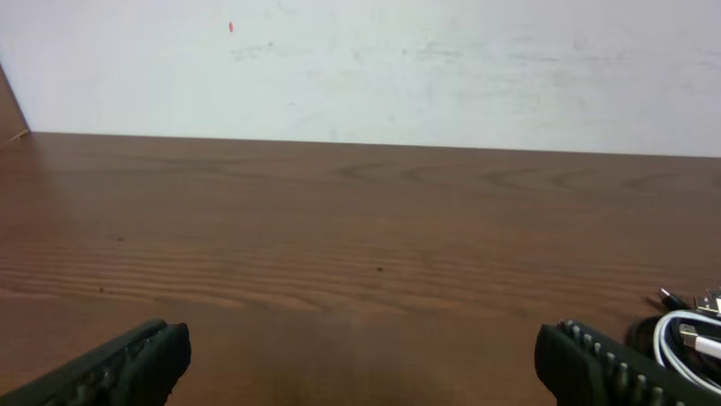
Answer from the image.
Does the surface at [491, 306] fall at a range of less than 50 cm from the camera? Yes
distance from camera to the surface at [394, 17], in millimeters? 523 mm
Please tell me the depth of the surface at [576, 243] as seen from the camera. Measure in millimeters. 407 mm
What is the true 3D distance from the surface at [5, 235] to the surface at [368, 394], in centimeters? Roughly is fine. 41 cm
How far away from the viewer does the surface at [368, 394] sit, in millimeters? 258 mm
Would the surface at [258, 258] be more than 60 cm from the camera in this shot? No
